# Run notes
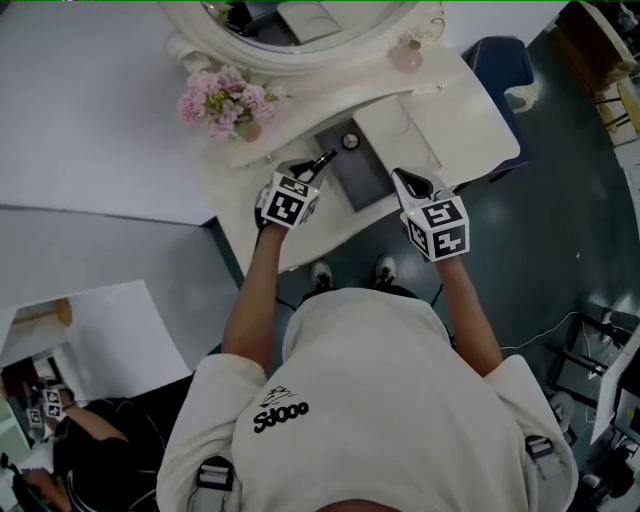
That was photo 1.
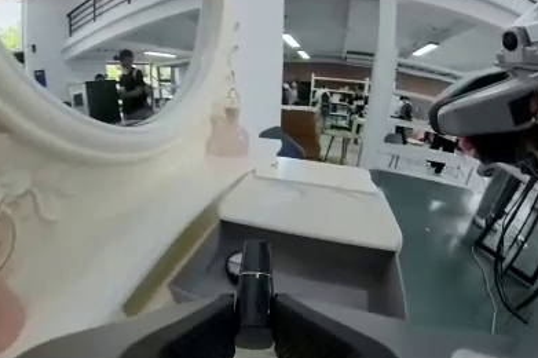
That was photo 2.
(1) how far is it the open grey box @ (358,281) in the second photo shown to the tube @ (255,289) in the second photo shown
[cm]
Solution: 21.7 cm or so.
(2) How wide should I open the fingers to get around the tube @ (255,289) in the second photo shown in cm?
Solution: Approximately 1.9 cm.
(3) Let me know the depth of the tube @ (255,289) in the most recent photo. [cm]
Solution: Around 10.4 cm.
